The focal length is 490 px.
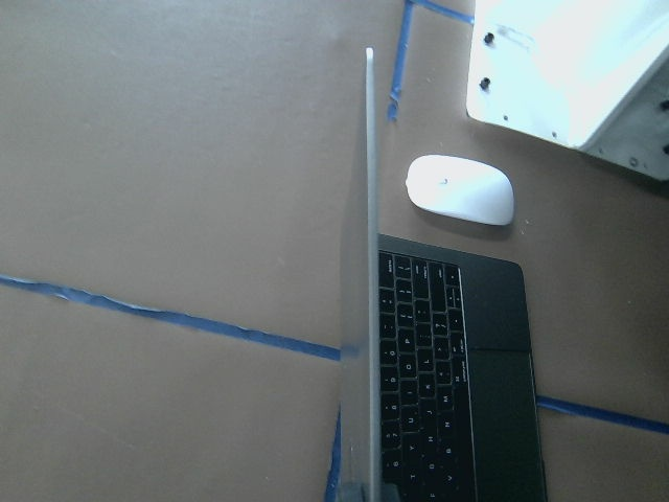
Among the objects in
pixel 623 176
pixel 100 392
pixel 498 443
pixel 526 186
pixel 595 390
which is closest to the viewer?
pixel 100 392

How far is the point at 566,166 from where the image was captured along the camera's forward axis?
52.3cm

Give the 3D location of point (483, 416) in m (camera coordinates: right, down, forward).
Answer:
(0.121, 0.133, 0.397)

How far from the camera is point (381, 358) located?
380mm

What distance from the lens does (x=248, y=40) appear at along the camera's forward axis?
0.47m

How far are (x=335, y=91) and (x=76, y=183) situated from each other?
0.25 meters

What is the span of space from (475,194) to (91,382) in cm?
36.5

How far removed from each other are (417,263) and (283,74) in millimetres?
221

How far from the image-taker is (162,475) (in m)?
0.35

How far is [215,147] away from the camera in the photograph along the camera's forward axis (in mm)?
430

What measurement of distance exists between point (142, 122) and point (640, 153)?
514 mm

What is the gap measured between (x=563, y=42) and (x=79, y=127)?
48.1 centimetres

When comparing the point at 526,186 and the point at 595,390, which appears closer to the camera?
the point at 595,390

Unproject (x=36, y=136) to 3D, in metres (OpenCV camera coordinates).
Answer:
(-0.242, -0.095, 0.393)

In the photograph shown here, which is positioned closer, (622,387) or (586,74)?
(622,387)

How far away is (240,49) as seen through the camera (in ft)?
1.52

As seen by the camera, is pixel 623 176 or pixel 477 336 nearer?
pixel 477 336

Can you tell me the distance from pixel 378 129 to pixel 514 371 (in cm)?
25.8

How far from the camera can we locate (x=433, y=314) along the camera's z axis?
409mm

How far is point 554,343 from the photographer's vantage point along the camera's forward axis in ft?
1.51

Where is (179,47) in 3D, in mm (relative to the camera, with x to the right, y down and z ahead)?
(-143, -190, 447)

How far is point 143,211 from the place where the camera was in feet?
1.31

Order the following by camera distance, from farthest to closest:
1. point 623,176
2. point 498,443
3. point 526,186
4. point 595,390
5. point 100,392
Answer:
point 623,176, point 526,186, point 595,390, point 498,443, point 100,392
